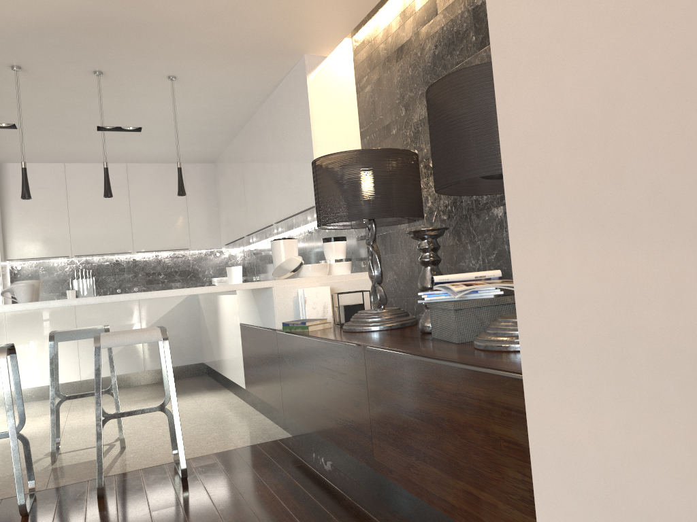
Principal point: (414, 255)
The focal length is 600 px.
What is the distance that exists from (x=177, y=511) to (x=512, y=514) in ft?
5.70

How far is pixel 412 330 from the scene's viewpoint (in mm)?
2953

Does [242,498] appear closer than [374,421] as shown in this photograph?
No

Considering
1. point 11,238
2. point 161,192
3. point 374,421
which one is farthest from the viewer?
point 161,192

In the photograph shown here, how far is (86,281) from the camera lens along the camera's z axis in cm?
668

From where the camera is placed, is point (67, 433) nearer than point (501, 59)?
No

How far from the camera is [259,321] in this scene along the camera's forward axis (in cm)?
421

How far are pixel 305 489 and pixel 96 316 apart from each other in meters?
4.58

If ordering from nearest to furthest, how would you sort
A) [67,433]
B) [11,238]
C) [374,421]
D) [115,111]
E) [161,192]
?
[374,421] < [67,433] < [115,111] < [11,238] < [161,192]

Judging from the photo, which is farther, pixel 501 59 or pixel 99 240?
pixel 99 240

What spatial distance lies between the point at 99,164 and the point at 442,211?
5086 mm

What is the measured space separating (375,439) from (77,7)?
105 inches

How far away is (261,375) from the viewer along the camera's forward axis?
4.28m

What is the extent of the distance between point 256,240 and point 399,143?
3.46 m

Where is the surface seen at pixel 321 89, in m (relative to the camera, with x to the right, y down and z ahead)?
(-0.63, -1.13, 4.07)

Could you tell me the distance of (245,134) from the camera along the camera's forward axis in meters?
5.72

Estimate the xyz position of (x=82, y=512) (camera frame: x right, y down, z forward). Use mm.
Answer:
(-1548, 1201, 2793)

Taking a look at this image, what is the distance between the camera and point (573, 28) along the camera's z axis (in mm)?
994

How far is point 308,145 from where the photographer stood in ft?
13.5

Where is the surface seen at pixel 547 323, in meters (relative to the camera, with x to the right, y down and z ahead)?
(0.24, 0.12, 1.09)

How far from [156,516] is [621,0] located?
2.75 metres

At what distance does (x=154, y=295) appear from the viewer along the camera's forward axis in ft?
11.5

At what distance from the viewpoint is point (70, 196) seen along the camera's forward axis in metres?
6.55
